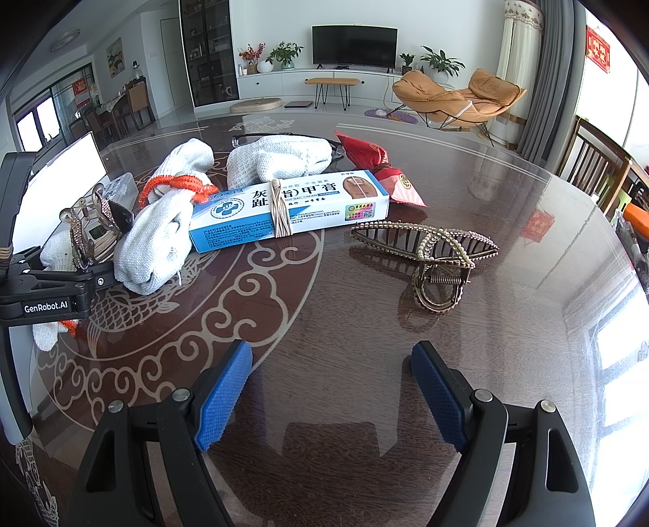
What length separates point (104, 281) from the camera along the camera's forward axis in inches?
5.43

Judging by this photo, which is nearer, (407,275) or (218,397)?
(218,397)

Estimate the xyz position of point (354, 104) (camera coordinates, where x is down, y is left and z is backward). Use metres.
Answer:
(-1.595, -0.313, -2.038)

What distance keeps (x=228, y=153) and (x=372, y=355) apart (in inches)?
11.69

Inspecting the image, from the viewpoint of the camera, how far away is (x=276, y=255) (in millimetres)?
173

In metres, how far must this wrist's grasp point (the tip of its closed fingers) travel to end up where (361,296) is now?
0.037

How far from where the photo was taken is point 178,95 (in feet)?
8.617

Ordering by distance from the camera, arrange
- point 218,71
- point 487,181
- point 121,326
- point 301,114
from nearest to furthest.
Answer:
point 121,326 → point 487,181 → point 301,114 → point 218,71

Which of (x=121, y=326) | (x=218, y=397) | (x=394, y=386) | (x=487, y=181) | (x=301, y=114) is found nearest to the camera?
(x=218, y=397)

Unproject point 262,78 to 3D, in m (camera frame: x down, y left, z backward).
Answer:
(-1.997, 0.619, -2.014)

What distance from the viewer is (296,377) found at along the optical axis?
0.120 m

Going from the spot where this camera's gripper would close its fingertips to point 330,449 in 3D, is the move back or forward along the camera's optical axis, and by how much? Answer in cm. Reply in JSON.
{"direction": "back", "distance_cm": 3.3}

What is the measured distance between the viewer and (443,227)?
19.1 centimetres

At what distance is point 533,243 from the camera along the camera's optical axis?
18.0cm

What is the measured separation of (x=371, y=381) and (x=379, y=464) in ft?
0.143

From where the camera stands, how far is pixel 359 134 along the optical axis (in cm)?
31.7

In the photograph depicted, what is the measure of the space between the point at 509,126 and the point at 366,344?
2.441 meters

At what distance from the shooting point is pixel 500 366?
115 mm

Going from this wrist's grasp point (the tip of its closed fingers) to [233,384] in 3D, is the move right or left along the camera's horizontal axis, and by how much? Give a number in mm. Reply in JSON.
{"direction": "left", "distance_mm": 37}

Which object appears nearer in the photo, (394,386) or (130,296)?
(394,386)

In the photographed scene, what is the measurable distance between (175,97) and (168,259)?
414.0 centimetres

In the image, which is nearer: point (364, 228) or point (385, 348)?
point (385, 348)

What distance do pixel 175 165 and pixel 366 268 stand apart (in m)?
0.204

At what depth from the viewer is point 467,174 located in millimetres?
254

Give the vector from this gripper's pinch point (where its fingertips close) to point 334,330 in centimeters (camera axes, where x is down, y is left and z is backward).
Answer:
(-0.4, -0.5, -0.8)

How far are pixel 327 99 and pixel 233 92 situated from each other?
3.586 ft

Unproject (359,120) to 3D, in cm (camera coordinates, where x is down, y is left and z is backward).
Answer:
(-24.8, -6.2, -36.1)
